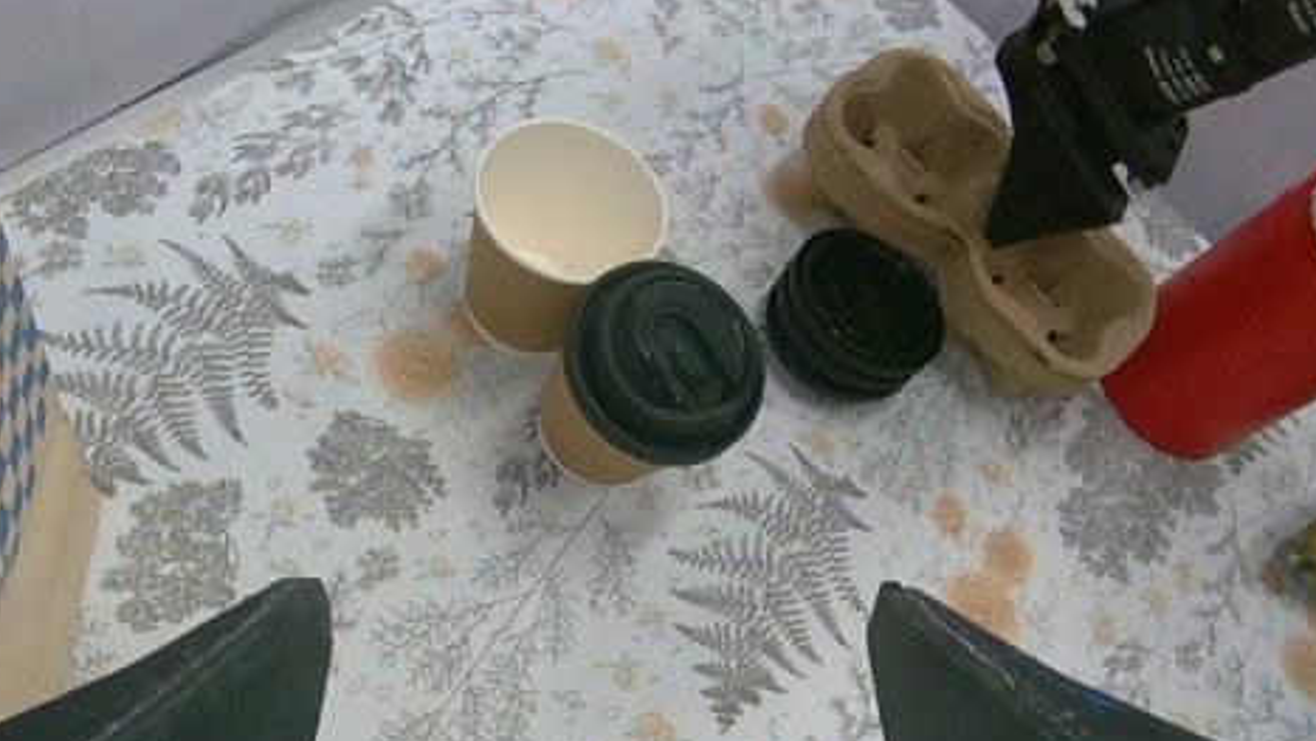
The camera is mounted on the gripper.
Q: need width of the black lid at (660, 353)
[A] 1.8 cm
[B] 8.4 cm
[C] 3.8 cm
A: [B]
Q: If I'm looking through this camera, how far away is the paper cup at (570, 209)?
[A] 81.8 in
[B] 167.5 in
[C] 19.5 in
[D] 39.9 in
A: [C]
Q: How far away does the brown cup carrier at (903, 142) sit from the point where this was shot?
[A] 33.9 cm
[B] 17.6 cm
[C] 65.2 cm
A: [C]
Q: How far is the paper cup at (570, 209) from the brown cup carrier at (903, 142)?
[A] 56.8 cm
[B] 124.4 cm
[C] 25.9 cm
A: [C]
